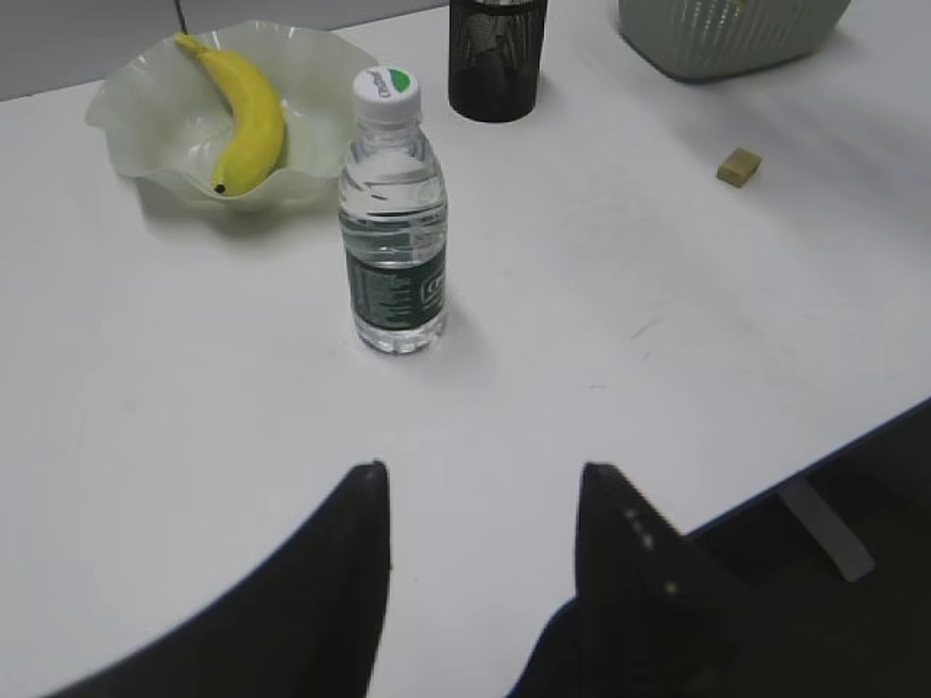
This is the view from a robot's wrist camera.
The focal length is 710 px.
nearer item, the bottle at (393, 189) vs the yellow eraser: the bottle
the bottle at (393, 189) width, estimated: 5 centimetres
